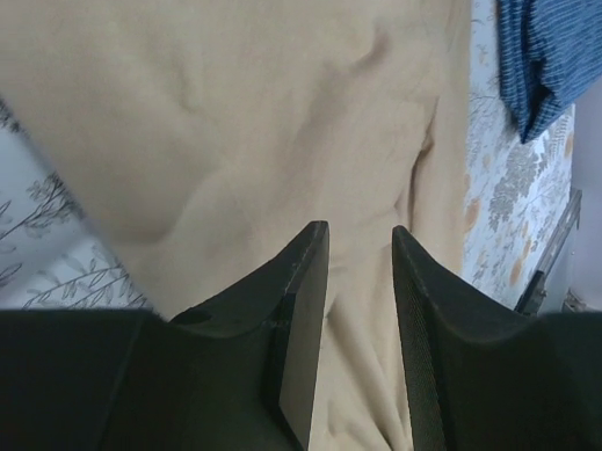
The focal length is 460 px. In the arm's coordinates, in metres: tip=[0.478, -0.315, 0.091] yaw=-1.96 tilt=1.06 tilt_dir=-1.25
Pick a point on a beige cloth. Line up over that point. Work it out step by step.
Beige cloth: pixel (234, 68)
Spot straight below the gripper: (228, 194)
Error right in the picture ≈ 0.007 m
Error up in the picture ≈ 0.051 m
Picture right, in the arm's axes = (cos(yaw), sin(yaw)) = (cos(-1.96), sin(-1.96)) = (-0.379, -0.925)
Picture up, in the arm's axes = (-sin(yaw), cos(yaw)) = (0.925, -0.379)
Move = error right × picture right + error up × picture up = 0.007 × (-0.379, -0.925) + 0.051 × (0.925, -0.379) = (0.045, -0.026) m
Goal = tip + move = (0.478, -0.315) + (0.045, -0.026) = (0.523, -0.341) m
Distance to move = √(0.045² + (-0.026)²) = 0.052 m
Lined up before the move (within 0.02 m)? 0.052 ≥ 0.02, so no
